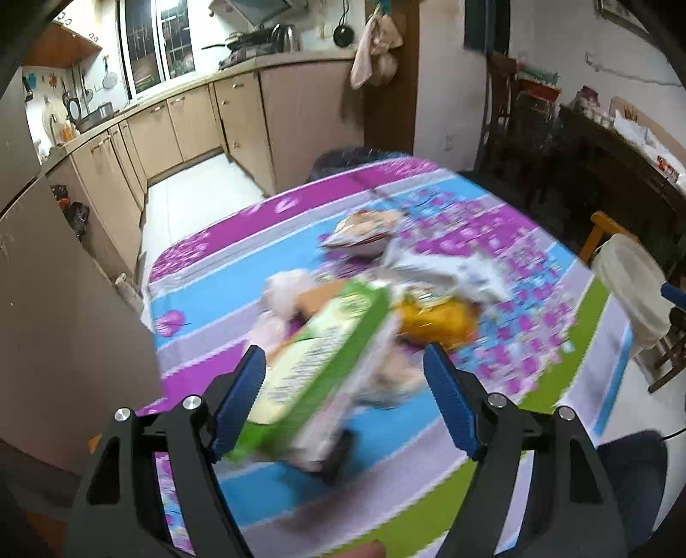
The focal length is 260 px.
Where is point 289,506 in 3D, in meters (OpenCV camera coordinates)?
(-0.044, 0.175, 0.148)

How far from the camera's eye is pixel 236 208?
53.72 inches

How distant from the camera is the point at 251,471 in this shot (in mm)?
166

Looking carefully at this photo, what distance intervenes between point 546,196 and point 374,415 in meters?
1.940

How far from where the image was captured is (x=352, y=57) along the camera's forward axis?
2.781 feet

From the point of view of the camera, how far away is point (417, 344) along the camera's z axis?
23.0 cm

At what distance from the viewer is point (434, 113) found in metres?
0.994

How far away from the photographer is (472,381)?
81 millimetres

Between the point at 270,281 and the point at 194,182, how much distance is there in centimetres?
197.3

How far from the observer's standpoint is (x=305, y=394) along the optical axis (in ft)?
0.463

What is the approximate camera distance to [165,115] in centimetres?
150.0

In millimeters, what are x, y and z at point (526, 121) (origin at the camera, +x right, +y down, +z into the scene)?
(1204, -1075, 1180)

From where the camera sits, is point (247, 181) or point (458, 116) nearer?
point (458, 116)

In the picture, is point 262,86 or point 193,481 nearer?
point 193,481

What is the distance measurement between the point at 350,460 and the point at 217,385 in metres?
0.148

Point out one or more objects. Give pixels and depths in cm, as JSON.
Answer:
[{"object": "rumpled white-and-blue packet", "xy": [446, 271], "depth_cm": 24.4}, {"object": "flat orange-printed foil pouch", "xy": [365, 232], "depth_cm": 28.8}, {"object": "crumpled yellow plastic wrapper", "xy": [433, 322], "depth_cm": 21.3}, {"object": "flat green-and-white cardboard carton", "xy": [317, 356], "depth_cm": 15.4}]

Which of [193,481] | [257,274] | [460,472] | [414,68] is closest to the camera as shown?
[193,481]

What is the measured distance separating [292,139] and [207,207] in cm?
74.8
